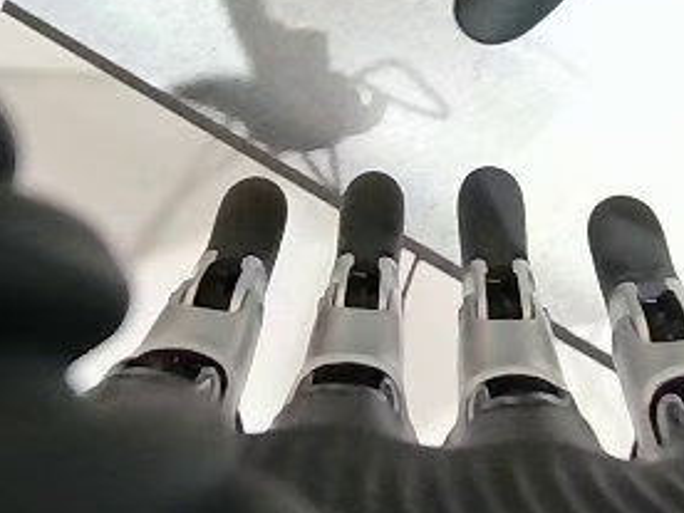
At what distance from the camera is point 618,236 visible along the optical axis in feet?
0.431

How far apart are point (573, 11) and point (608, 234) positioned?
426 millimetres

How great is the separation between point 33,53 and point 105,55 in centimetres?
10.7

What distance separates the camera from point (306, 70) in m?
0.556

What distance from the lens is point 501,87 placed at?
53.2 centimetres

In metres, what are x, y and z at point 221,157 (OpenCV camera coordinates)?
(-0.081, -0.067, 0.494)

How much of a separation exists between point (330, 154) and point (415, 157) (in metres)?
0.066

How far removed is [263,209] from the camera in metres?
0.146

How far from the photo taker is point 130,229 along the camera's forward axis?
365 millimetres

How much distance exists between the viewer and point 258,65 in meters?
0.561

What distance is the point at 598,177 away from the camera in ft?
1.757

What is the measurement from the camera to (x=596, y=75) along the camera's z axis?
51.7 cm

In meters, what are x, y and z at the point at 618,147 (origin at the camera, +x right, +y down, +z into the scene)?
(0.200, -0.080, 0.527)

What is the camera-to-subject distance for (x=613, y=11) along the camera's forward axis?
0.503 m

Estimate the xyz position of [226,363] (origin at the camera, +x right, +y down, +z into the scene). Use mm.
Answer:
(-17, 15, 110)
